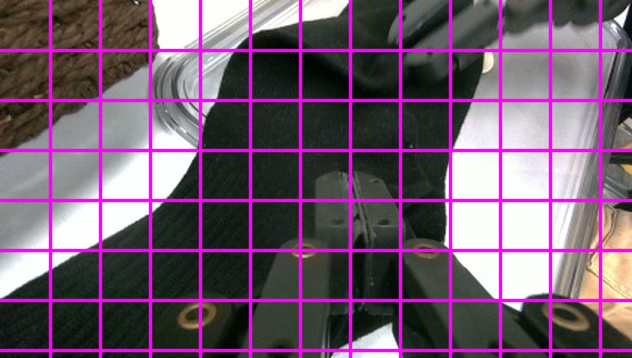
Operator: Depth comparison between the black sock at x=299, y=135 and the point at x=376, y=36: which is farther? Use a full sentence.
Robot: Of the black sock at x=299, y=135 and the point at x=376, y=36, the one farther from the camera is the point at x=376, y=36.
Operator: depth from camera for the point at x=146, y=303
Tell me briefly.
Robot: The point at x=146, y=303 sits 8.6 centimetres from the camera.
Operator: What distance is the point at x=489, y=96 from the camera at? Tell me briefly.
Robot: The point at x=489, y=96 sits 18.7 centimetres from the camera.
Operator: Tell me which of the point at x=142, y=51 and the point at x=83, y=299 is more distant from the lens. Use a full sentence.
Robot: Between the point at x=142, y=51 and the point at x=83, y=299, the greater distance from the camera belongs to the point at x=142, y=51.
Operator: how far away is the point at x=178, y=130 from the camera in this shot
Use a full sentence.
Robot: The camera sees the point at x=178, y=130 at a depth of 12.8 centimetres.
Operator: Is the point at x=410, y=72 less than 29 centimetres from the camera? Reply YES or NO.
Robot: YES
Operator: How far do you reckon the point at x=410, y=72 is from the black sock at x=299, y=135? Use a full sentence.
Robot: Taking depth into account, the point at x=410, y=72 and the black sock at x=299, y=135 are 5.8 centimetres apart.
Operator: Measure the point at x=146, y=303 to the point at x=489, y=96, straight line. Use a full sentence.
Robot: The direct distance between the point at x=146, y=303 and the point at x=489, y=96 works out to 19.5 centimetres.
